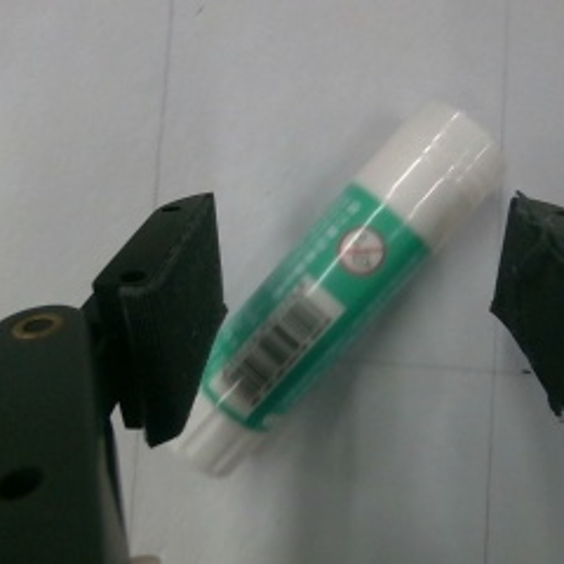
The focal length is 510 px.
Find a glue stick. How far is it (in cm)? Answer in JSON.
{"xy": [346, 283], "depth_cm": 10.8}
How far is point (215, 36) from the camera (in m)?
0.140
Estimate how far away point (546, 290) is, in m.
0.089
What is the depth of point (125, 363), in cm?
7.8
